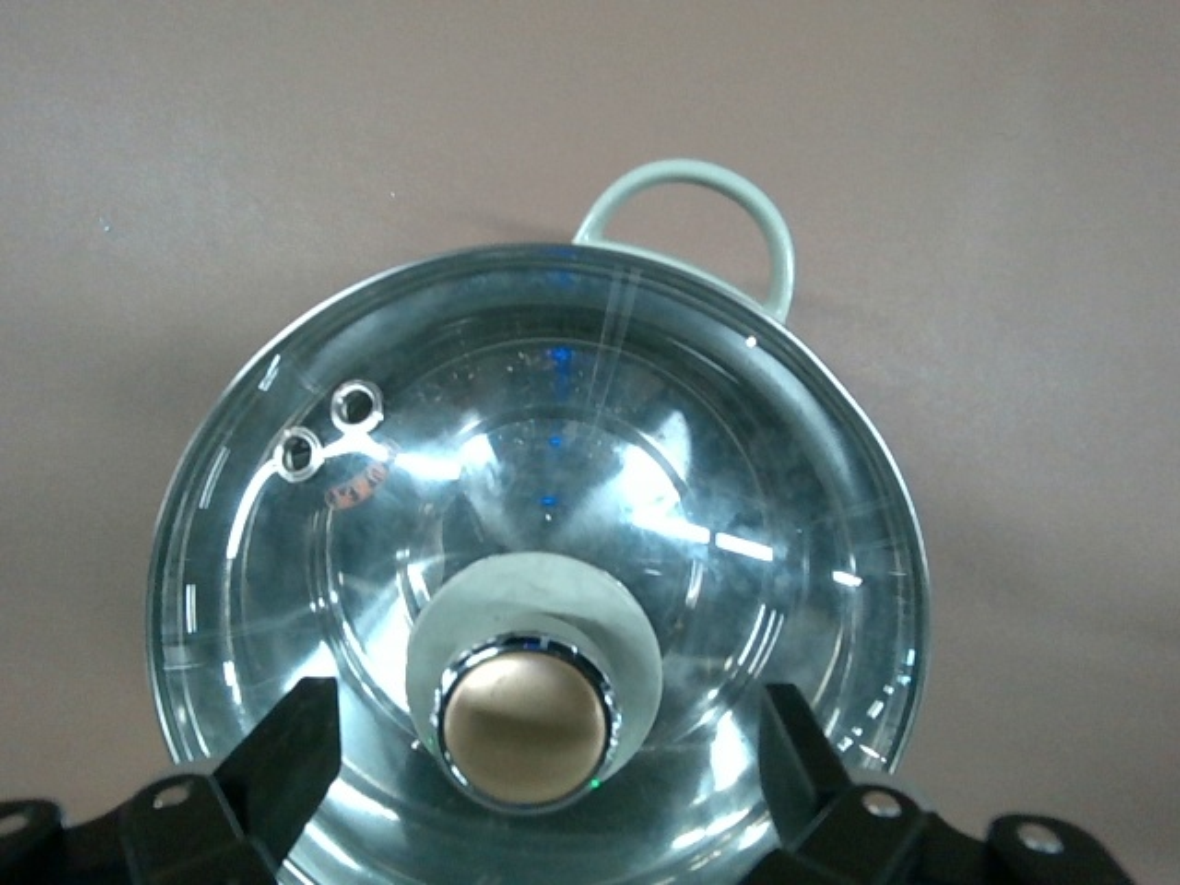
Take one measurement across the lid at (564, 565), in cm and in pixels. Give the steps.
Physical size ≈ 23.0 cm
Endpoints: (153, 565), (924, 565)
Size in the image = 924 - 153 = 771 px
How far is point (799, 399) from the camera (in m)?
0.220
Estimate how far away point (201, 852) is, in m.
0.087
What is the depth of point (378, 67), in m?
0.327
